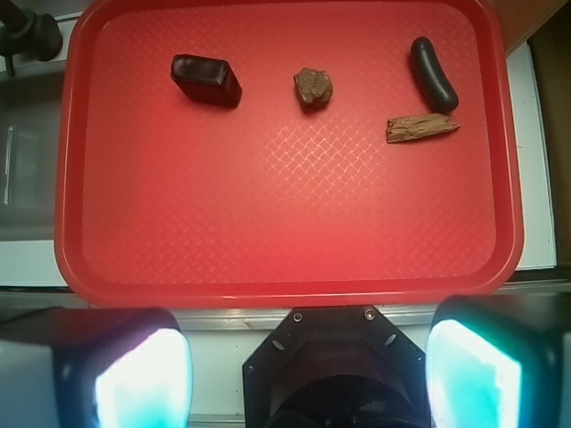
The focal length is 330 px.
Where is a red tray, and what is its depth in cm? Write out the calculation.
Location: (77, 163)
Opposite edges: (59, 146), (514, 140)
Size in pixels = √((514 - 59)² + (146 - 140)²) = 455 px
Physical size ≈ 41.2 cm
Depth = focal length × physical size / size in pixels = 330 × 41.2 / 455 = 29.9 cm
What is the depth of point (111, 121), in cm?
29.9
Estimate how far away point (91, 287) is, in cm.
27.4
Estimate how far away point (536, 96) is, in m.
0.309
